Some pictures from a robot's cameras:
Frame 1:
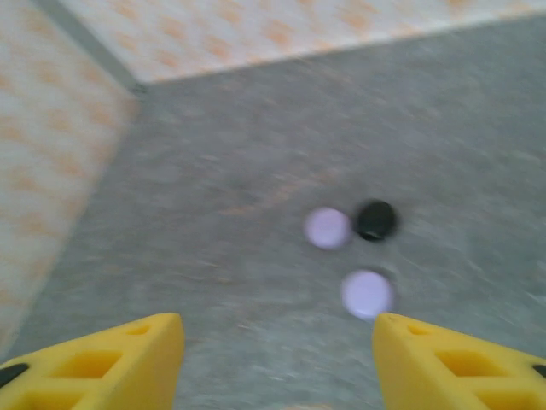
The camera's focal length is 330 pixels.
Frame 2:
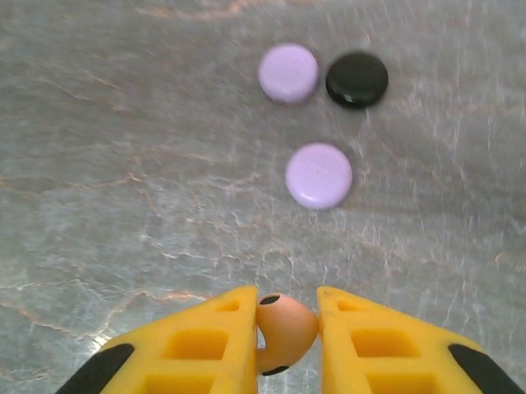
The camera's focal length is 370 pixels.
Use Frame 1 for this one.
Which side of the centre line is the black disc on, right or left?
right
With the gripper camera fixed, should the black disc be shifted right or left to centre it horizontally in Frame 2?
left
